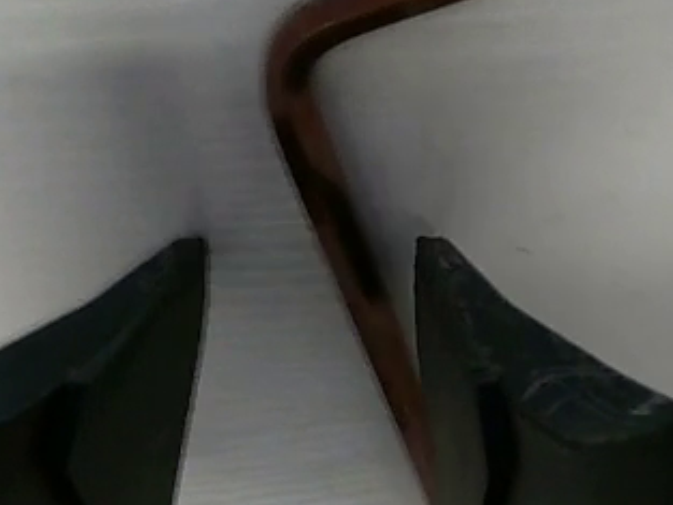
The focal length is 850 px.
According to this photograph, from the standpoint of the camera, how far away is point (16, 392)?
0.265 ft

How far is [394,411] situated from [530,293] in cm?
3.7

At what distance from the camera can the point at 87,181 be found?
142 millimetres

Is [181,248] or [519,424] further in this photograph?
[181,248]

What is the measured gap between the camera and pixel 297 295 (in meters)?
0.16

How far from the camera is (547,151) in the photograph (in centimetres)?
14.5

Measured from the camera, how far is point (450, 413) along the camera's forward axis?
11.0cm

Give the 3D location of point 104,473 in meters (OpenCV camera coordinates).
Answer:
(-0.025, 0.024, 0.095)

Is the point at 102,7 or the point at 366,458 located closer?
the point at 102,7

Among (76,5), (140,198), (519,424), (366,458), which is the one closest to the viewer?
(519,424)

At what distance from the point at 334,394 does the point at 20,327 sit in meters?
0.06

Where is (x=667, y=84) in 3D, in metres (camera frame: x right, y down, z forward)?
(0.055, -0.028, 0.139)

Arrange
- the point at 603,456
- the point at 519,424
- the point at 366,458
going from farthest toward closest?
the point at 366,458 → the point at 519,424 → the point at 603,456

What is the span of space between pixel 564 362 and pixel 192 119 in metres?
0.07

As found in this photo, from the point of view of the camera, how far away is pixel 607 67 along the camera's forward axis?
0.447ft

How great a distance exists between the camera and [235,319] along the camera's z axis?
0.529 ft

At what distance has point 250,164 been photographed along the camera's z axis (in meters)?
0.14

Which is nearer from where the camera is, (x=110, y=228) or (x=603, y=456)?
(x=603, y=456)

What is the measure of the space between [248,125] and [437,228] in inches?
1.55

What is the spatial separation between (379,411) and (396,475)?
2.0 cm

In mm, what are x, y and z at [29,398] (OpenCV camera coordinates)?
(-28, 13, 78)

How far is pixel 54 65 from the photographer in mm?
130

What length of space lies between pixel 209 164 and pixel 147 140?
0.01m
